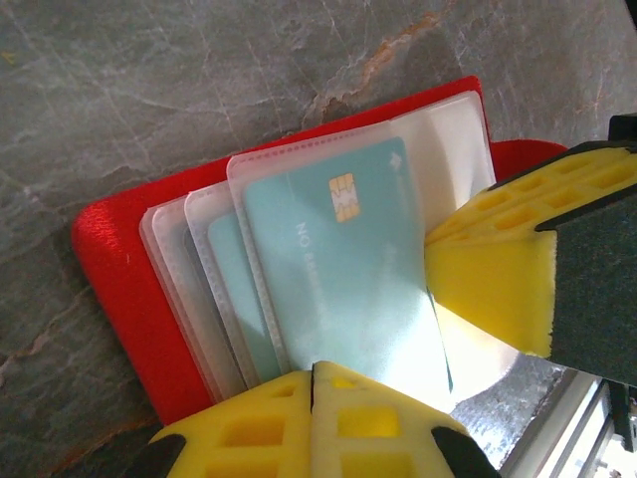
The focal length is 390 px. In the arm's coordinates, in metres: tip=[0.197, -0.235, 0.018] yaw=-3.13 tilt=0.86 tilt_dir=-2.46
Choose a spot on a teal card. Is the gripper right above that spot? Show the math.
Teal card: at (224, 233)
Going straight down, the gripper lands at: (290, 374)
Error right in the image ~ -0.025 m
Error up in the image ~ 0.036 m
Image right, in the arm's axes = (cos(yaw), sin(yaw)) = (cos(-3.13), sin(-3.13)) = (-1.000, -0.012)
Image up, in the arm's axes = (-sin(yaw), cos(yaw)) = (0.012, -1.000)
Move = error right * image right + error up * image up = -0.025 * (-1.000, -0.012) + 0.036 * (0.012, -1.000) = (0.025, -0.036) m
New position = tip + move = (0.197, -0.235) + (0.025, -0.036) = (0.222, -0.271) m
Distance to move = sqrt(0.025**2 + (-0.036)**2) = 0.044 m
Lined up (within 0.02 m)? 0.044 >= 0.02, so no
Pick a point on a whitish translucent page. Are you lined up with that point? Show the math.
Whitish translucent page: at (209, 203)
Going straight down, the gripper lands at: (290, 374)
Error right in the image ~ -0.028 m
Error up in the image ~ 0.042 m
Image right, in the arm's axes = (cos(yaw), sin(yaw)) = (cos(-3.13), sin(-3.13)) = (-1.000, -0.012)
Image up, in the arm's axes = (-sin(yaw), cos(yaw)) = (0.012, -1.000)
Move = error right * image right + error up * image up = -0.028 * (-1.000, -0.012) + 0.042 * (0.012, -1.000) = (0.029, -0.042) m
New position = tip + move = (0.197, -0.235) + (0.029, -0.042) = (0.226, -0.277) m
Distance to move = sqrt(0.029**2 + (-0.042)**2) = 0.051 m
Lined up (within 0.02 m)? 0.051 >= 0.02, so no
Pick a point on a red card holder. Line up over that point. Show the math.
Red card holder: at (106, 241)
Going straight down, the gripper lands at: (290, 374)
Error right in the image ~ -0.046 m
Error up in the image ~ 0.035 m
Image right, in the arm's axes = (cos(yaw), sin(yaw)) = (cos(-3.13), sin(-3.13)) = (-1.000, -0.012)
Image up, in the arm's axes = (-sin(yaw), cos(yaw)) = (0.012, -1.000)
Move = error right * image right + error up * image up = -0.046 * (-1.000, -0.012) + 0.035 * (0.012, -1.000) = (0.046, -0.034) m
New position = tip + move = (0.197, -0.235) + (0.046, -0.034) = (0.243, -0.269) m
Distance to move = sqrt(0.046**2 + (-0.034)**2) = 0.057 m
Lined up before the move (within 0.02 m)? 0.057 >= 0.02, so no
